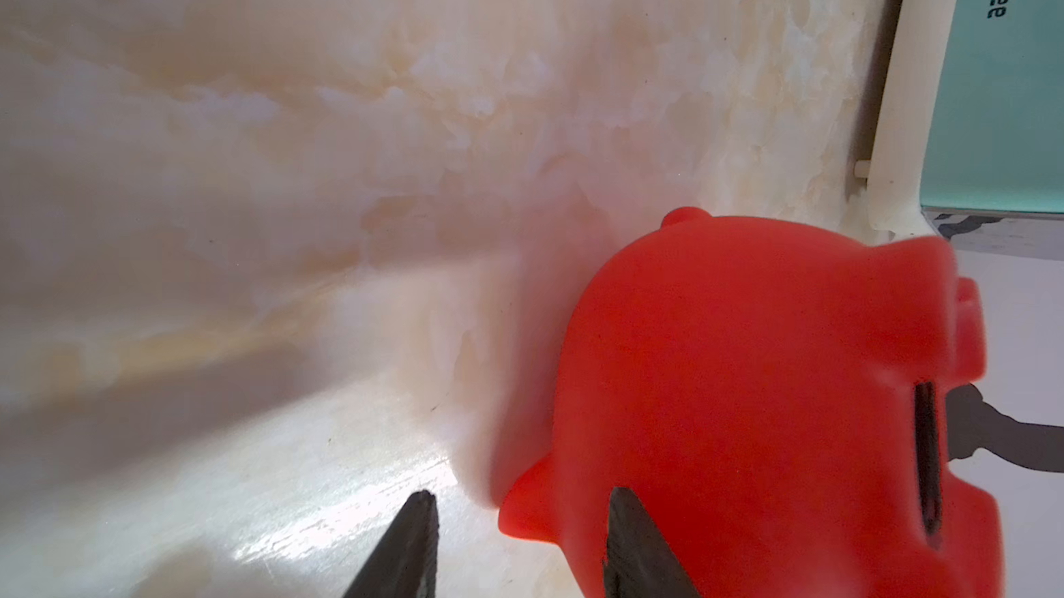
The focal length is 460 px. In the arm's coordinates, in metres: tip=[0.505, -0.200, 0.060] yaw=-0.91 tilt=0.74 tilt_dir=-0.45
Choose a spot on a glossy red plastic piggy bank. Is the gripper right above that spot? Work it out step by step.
Glossy red plastic piggy bank: pixel (768, 349)
Where the gripper would land: (420, 433)
Gap right in the image ≈ 0.044 m
Gap up in the image ≈ 0.033 m
Image right, in the arm's axes = (cos(yaw), sin(yaw)) = (cos(-0.91), sin(-0.91)) = (0.614, -0.790)
Image up, in the arm's axes = (-sin(yaw), cos(yaw)) = (0.790, 0.614)
Move = gap right × image right + gap up × image up = 0.044 × (0.614, -0.790) + 0.033 × (0.790, 0.614) = (0.053, -0.014) m
Goal = tip + move = (0.505, -0.200) + (0.053, -0.014) = (0.558, -0.214) m
Length of the move = √(0.053² + (-0.014)²) = 0.055 m
Lined up (within 0.02 m)? 0.055 ≥ 0.02, so no
